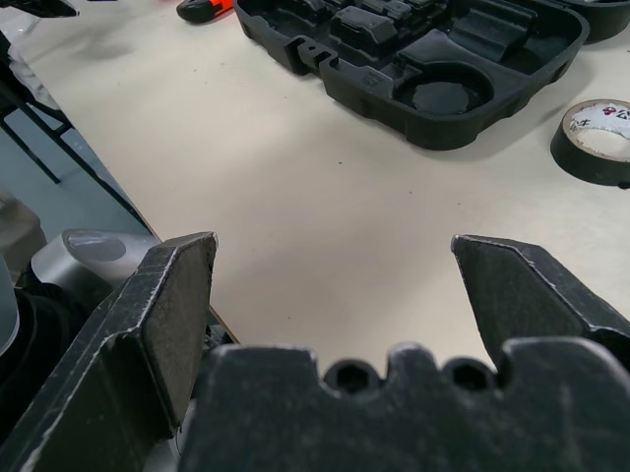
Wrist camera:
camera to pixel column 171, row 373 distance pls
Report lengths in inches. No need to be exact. 3 inches.
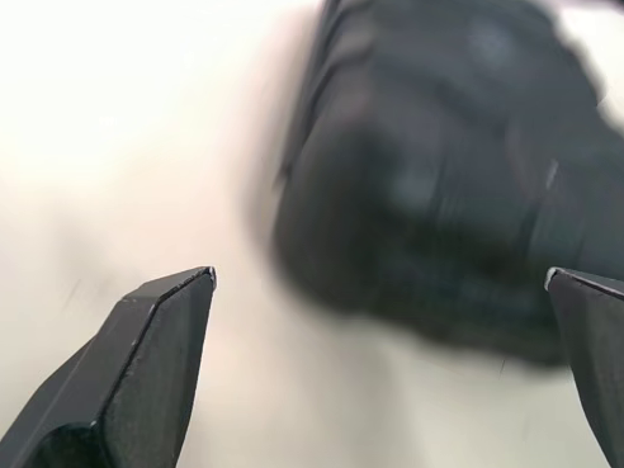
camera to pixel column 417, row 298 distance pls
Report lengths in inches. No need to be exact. 6 inches.
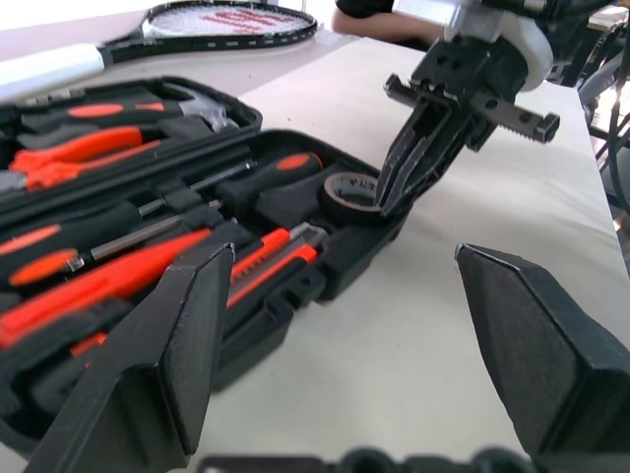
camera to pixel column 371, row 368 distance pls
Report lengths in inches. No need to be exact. 8 inches.
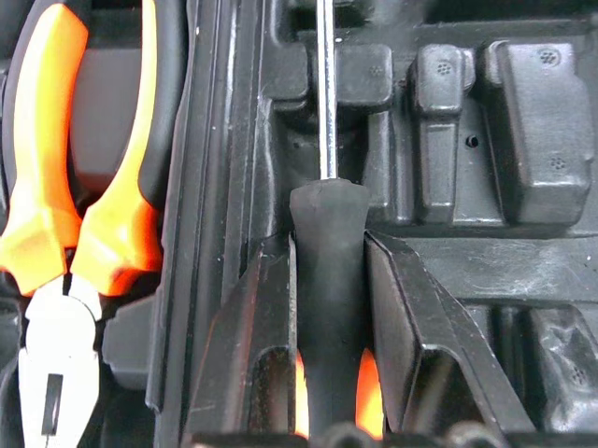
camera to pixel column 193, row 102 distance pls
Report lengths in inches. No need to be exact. 4 inches.
